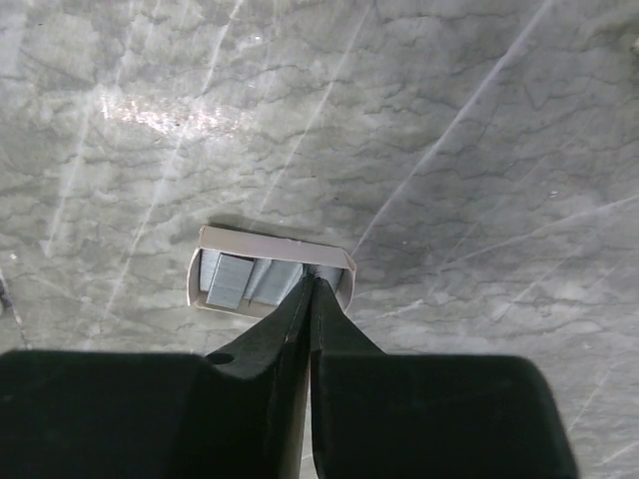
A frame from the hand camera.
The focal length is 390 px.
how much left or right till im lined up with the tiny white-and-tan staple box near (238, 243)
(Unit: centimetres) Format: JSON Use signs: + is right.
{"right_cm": -2.8}

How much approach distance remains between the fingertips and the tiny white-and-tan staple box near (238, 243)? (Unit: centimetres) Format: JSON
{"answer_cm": 1.0}

